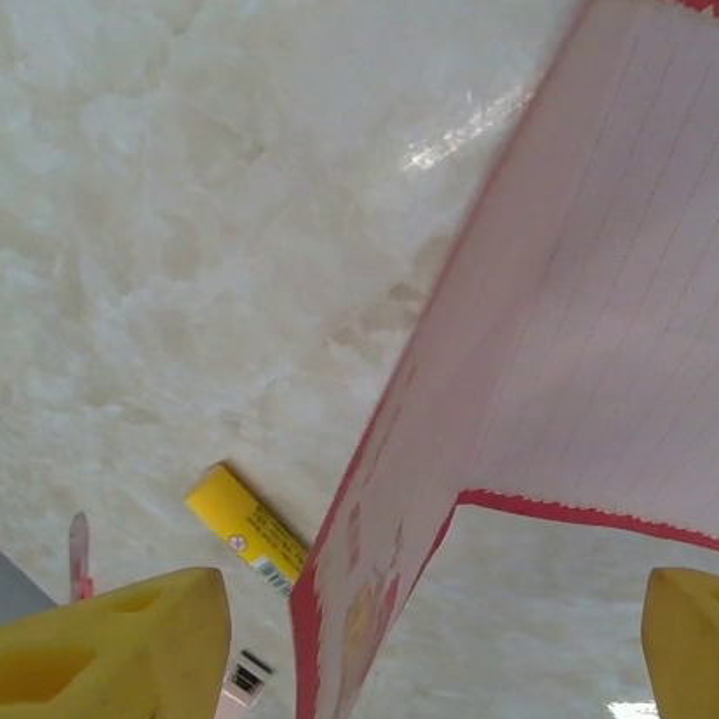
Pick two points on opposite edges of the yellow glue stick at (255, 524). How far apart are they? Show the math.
True size ≈ 2.5 cm
Opposite edges: (232, 548), (269, 511)
Size in the image = √((269 − 232)² + (548 − 511)²) = 52 px
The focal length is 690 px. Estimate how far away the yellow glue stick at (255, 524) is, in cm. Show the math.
Depth = focal length × true size / size in the image = 690 × 2.5 / 52 = 33.2 cm
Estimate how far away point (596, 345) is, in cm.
22.4
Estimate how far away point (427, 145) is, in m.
0.208
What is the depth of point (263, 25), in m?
0.207
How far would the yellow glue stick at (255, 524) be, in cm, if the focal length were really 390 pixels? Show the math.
Depth = focal length × true size / size in the image = 390 × 2.5 / 52 = 18.8 cm
